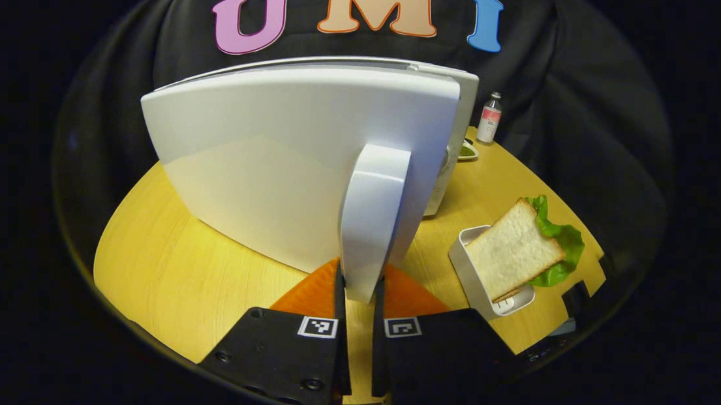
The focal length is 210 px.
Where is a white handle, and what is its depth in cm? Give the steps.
Location: (378, 177)
Edges: (341, 216), (394, 228)
Size in pixels = √((394 − 341)² + (228 − 216)²) = 54 px
Actual size ≈ 2.0 cm
Depth = focal length × actual size ÷ size in pixels = 210 × 2.0 ÷ 54 = 7.8 cm
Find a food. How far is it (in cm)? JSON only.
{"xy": [526, 250], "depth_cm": 15.7}
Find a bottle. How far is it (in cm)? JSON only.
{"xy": [491, 112], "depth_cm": 49.1}
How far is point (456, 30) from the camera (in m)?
0.440
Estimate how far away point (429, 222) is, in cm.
30.7
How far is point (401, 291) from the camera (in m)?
0.094
